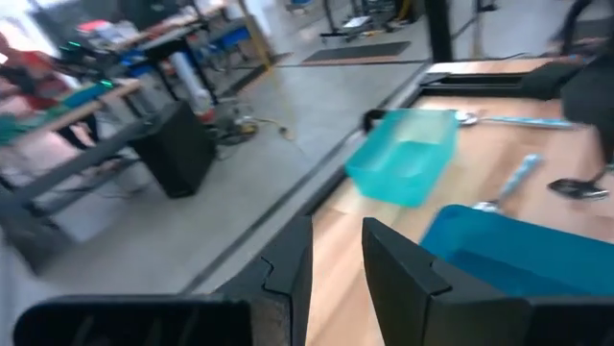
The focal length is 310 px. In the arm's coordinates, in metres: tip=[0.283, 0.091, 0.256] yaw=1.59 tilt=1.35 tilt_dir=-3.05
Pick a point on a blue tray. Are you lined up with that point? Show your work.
Blue tray: at (533, 259)
Spot straight below the gripper: below the picture
Error right in the picture ~ 0.165 m
Error up in the picture ~ 0.143 m
Picture right, in the arm's axes = (cos(yaw), sin(yaw)) = (cos(1.59), sin(1.59)) = (-0.019, 1.000)
Picture up, in the arm's axes = (-sin(yaw), cos(yaw)) = (-1.000, -0.019)
Move = error right * picture right + error up * picture up = 0.165 * (-0.019, 1.000) + 0.143 * (-1.000, -0.019) = (-0.146, 0.162) m
Target = tip + move = (0.283, 0.091) + (-0.146, 0.162) = (0.137, 0.253) m
Length of the move = sqrt((-0.146)**2 + 0.162**2) = 0.218 m
Lined up (within 0.02 m)? 0.218 >= 0.02, so no
